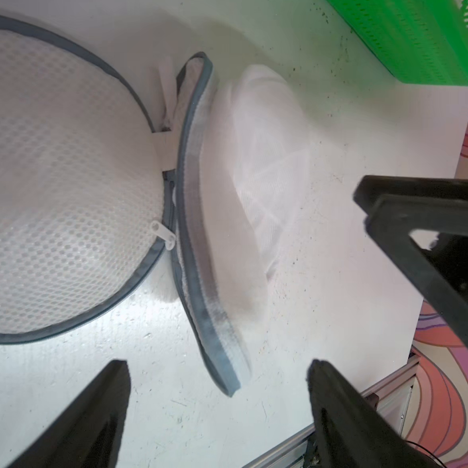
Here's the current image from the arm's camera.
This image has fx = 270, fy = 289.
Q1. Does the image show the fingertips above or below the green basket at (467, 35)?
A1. below

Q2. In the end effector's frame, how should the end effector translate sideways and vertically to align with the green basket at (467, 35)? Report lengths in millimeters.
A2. right 192 mm, up 117 mm

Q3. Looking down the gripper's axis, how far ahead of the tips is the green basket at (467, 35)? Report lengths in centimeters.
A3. around 18.2 cm

